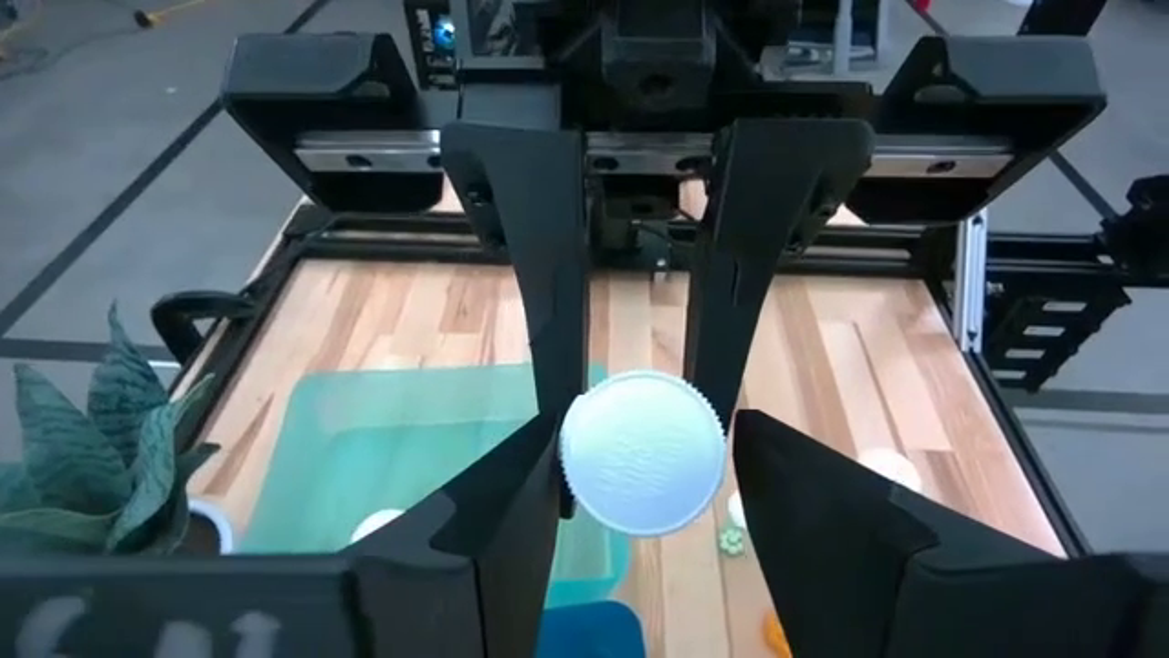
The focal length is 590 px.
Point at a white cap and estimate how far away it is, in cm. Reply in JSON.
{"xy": [643, 439], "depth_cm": 9.6}
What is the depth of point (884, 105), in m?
0.138
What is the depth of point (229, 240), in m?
2.113
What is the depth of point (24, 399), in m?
0.295
